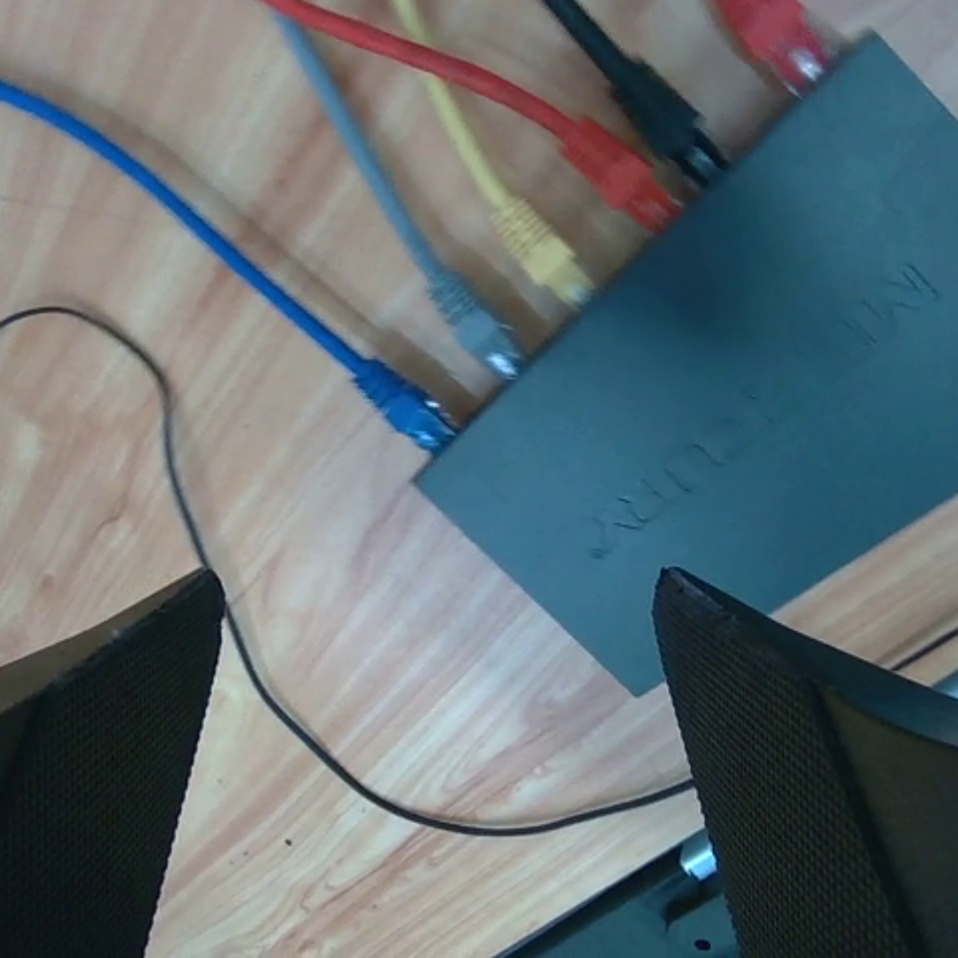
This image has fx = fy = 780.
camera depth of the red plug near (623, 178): 19.1 centimetres
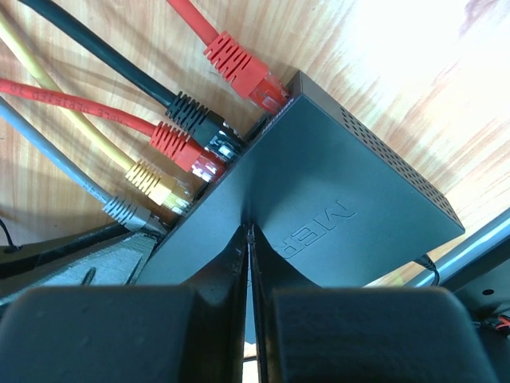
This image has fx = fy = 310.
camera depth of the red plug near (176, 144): 13.4 centimetres
